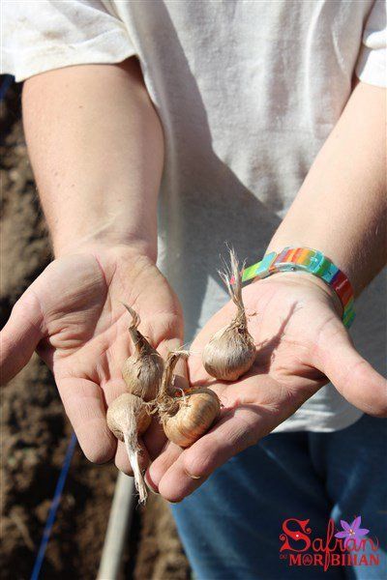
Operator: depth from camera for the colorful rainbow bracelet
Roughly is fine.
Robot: Around 676 mm.
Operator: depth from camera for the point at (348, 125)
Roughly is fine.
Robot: Around 711 mm.
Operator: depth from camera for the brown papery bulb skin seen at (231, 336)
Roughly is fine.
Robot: Around 684 mm.
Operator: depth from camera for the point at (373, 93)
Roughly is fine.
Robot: Around 705 mm.
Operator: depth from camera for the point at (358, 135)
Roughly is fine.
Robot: Around 705 mm.
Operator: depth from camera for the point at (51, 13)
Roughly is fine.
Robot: Around 737 mm.
